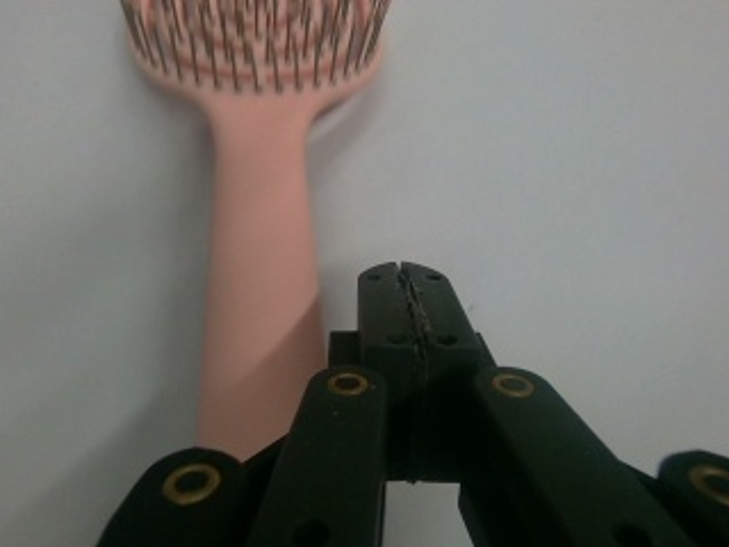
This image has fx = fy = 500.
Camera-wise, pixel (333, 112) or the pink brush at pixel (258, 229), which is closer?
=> The pink brush at pixel (258, 229).
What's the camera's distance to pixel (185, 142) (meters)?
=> 0.137 meters.
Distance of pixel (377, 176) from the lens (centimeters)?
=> 14.3 centimeters.
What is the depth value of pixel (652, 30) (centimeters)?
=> 17.6 centimeters.
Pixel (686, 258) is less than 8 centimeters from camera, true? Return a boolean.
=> False
